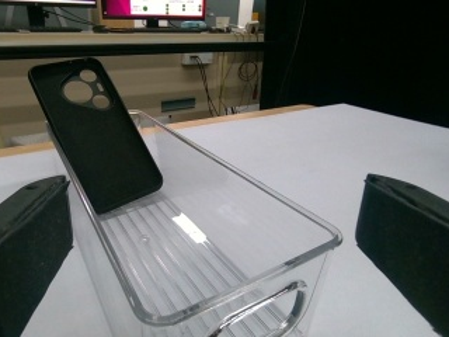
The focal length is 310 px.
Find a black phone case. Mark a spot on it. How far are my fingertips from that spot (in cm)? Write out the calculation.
Where the fingertips would meet: pixel (206, 188), depth ≈ 11.4 cm
Black phone case: pixel (91, 124), depth ≈ 30.5 cm
Forward = object depth − fingertip depth = 30.5 − 11.4 = 19.1 cm
Right of the fingertips ≈ -9.9 cm
Down from the fingertips ≈ -5.1 cm
Straight-line distance = √(forward² + right² + down²) = √(19.1² + (-9.9)² + (-5.1)²) = 22.1 cm
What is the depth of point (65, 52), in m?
1.02
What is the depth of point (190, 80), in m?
1.65
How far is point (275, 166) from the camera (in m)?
0.38
